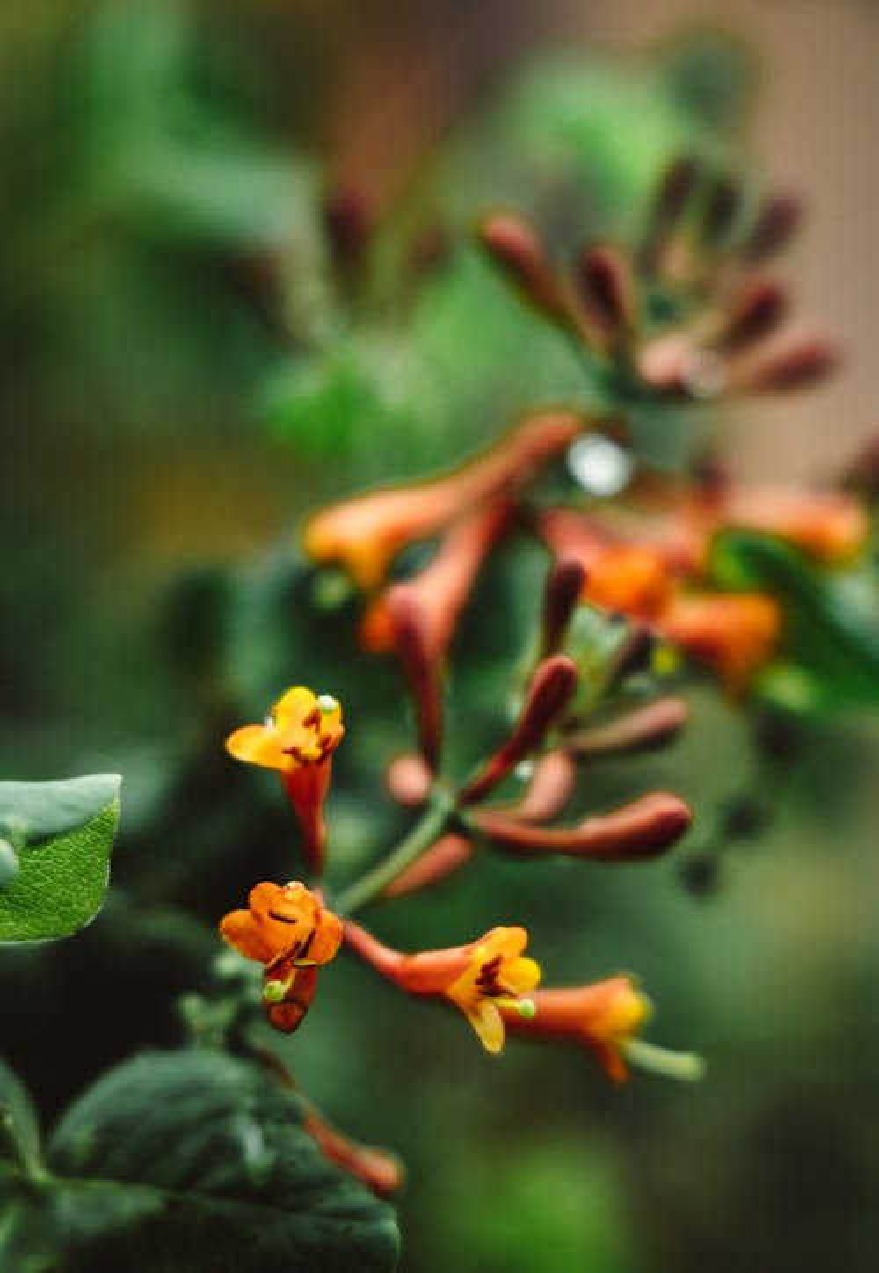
### length the orange flower tube seen at (433, 500) please
A rough figure will do.
Lengthwise, the orange flower tube seen at (433, 500) comes in at around 2 inches.

### wondering how long the curved red bud seen at (598, 830) is
A rough figure will do.
End to end, the curved red bud seen at (598, 830) spans about 1 inch.

### how far away is the orange flower tube seen at (433, 500) from the camera in this shot
A rough figure will do.
The orange flower tube seen at (433, 500) is at a depth of 13 inches.

### How long would a straight line from the curved red bud seen at (598, 830) to the stem seen at (399, 855) be? A rough figure will do.
The straight-line distance between the curved red bud seen at (598, 830) and the stem seen at (399, 855) is 1 inch.

